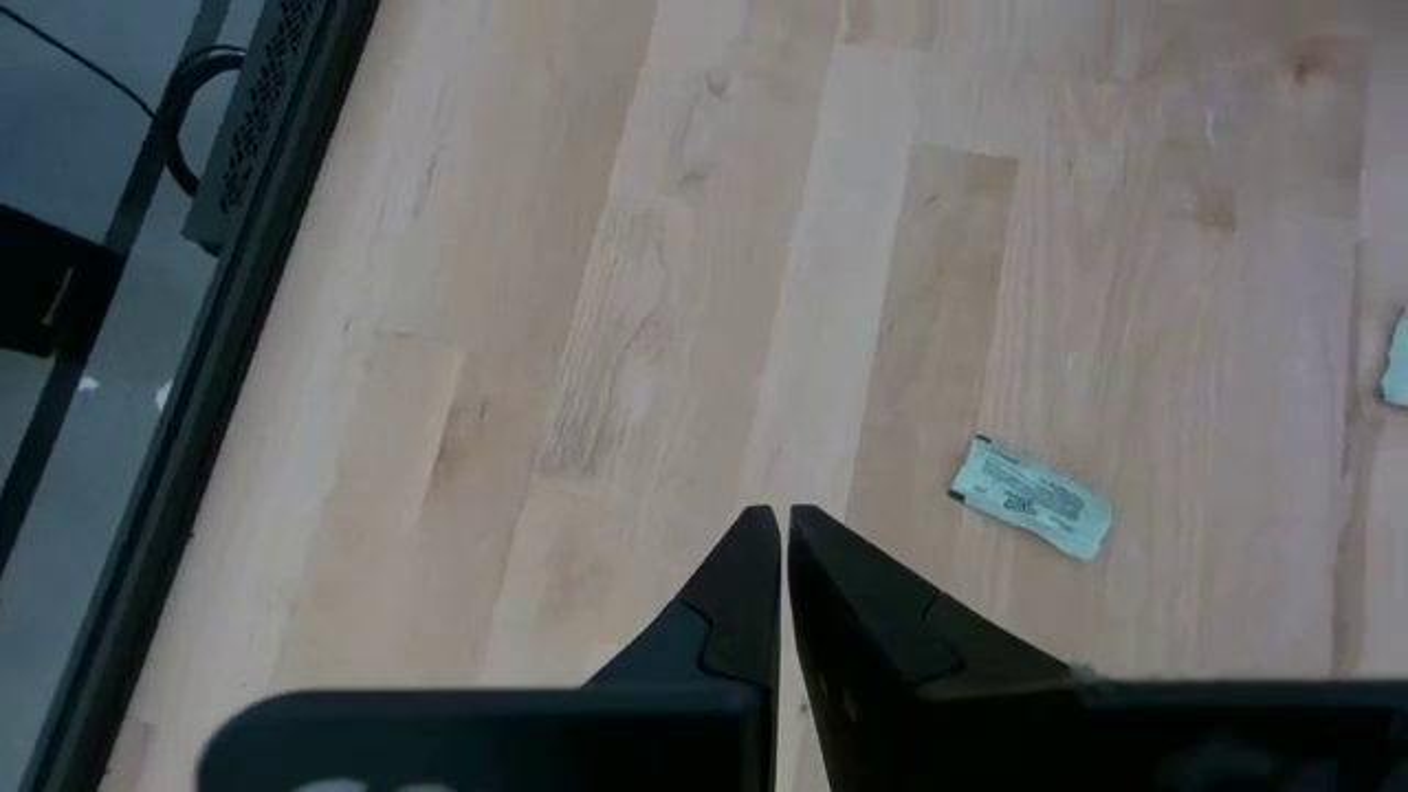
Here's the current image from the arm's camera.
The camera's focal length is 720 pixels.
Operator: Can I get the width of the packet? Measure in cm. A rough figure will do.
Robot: 3cm
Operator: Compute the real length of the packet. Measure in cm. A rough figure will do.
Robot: 6cm
